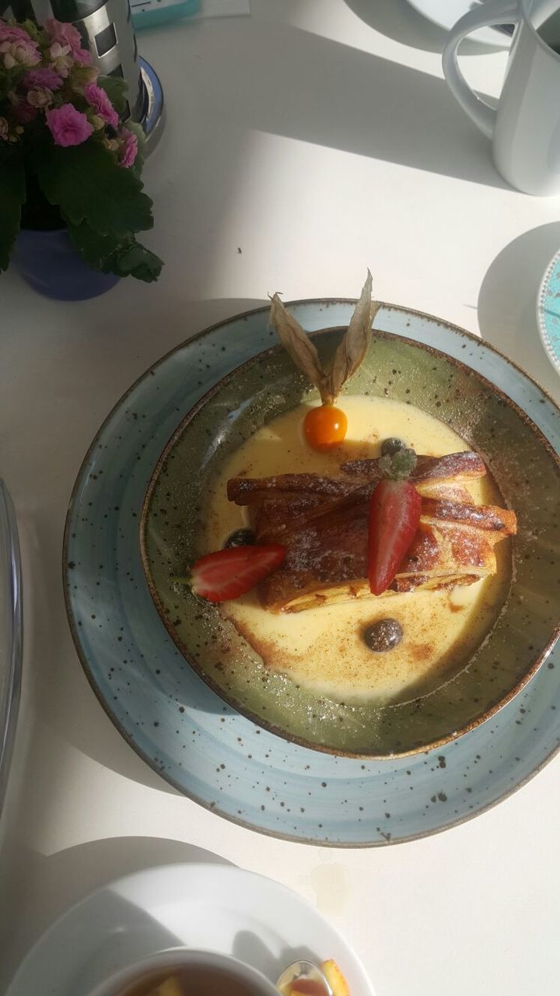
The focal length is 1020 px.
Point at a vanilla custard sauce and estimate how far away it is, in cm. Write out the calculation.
Position in the image: (342, 628)
Opposite edges: (300, 406), (404, 699)
Size in the image = √((404 - 300)² + (699 - 406)²) = 311 px
True size ≈ 14.4 cm
Distance = focal length · true size / size in the image = 1020 · 14.4 / 311 = 47.2 cm
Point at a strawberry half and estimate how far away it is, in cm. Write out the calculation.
Position in the image: (392, 520)
Opposite edges: (379, 594), (406, 449)
Size in the image = √((406 - 379)² + (594 - 449)²) = 147 px
True size ≈ 6.5 cm
Distance = focal length · true size / size in the image = 1020 · 6.5 / 147 = 45.1 cm
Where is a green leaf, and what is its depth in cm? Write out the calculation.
Position in the image: (94, 188)
Opposite edges: (38, 152), (152, 226)
Size in the image = √((152 - 38)² + (226 - 152)²) = 136 px
True size ≈ 5.7 cm
Distance = focal length · true size / size in the image = 1020 · 5.7 / 136 = 42.8 cm
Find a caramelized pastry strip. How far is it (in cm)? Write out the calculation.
Position in the image: (428, 467)
Opposite edges: (341, 469), (484, 466)
Size in the image = √((484 - 341)² + (469 - 466)²) = 143 px
True size ≈ 6.6 cm
Distance = focal length · true size / size in the image = 1020 · 6.6 / 143 = 47.1 cm
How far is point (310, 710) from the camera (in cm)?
45.2
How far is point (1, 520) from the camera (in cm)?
46.3
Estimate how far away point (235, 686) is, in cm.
44.6
